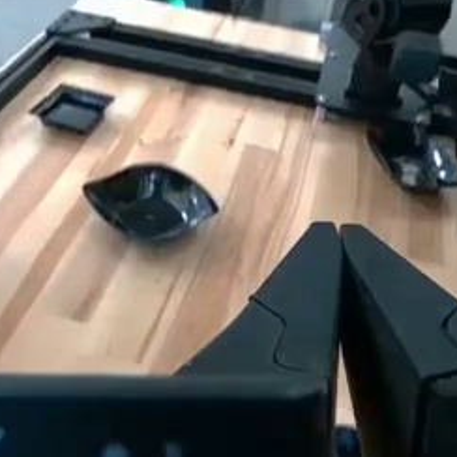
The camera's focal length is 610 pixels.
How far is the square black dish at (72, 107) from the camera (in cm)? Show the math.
Real size ≈ 6.2 cm
Edge pixels: (42, 102), (102, 117)
Apparent size = √((102 - 42)² + (117 - 102)²) = 62 px
Distance = focal length · real size / apparent size = 610 · 6.2 / 62 = 61.0 cm
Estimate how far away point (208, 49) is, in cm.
72.7
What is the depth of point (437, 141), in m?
0.609
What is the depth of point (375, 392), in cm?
7.8
